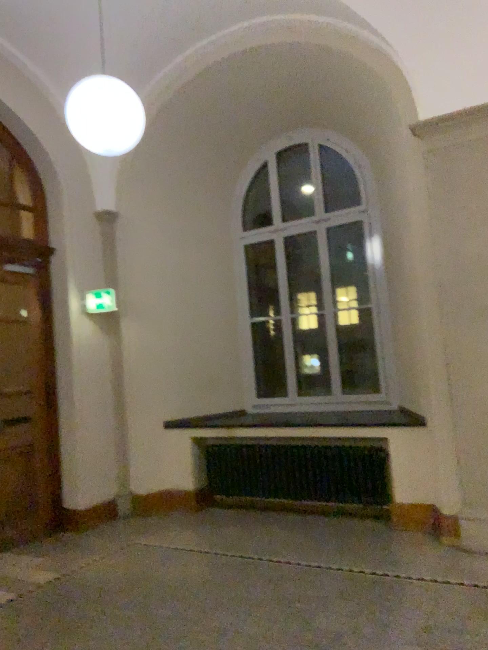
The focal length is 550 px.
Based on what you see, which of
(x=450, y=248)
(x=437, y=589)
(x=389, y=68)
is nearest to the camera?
(x=437, y=589)

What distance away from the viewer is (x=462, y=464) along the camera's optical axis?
3.87 meters

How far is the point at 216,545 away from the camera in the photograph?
434 cm

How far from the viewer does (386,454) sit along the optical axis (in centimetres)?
482

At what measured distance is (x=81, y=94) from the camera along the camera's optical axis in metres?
3.38

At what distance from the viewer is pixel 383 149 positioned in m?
4.56

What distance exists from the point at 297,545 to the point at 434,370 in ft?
5.65

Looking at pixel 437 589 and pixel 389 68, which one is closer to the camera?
pixel 437 589

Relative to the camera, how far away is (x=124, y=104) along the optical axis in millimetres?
3500

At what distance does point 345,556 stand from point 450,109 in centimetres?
343

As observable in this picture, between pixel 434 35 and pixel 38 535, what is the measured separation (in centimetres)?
531

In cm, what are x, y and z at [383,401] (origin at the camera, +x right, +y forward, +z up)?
(128, 496, -76)

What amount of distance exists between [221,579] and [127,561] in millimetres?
876

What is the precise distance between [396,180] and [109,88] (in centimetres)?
240

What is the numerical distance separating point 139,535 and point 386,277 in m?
3.16

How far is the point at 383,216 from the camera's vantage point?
187 inches

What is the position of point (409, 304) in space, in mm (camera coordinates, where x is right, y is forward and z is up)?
(1396, 4574, 111)

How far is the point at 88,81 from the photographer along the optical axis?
3.44 meters

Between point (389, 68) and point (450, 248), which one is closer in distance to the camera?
point (450, 248)

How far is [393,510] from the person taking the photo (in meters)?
4.71

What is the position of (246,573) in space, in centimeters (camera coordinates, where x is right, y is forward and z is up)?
(3, 377, -177)

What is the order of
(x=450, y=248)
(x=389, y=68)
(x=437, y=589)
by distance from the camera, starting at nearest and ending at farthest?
(x=437, y=589), (x=450, y=248), (x=389, y=68)

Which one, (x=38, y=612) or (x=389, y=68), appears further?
(x=389, y=68)
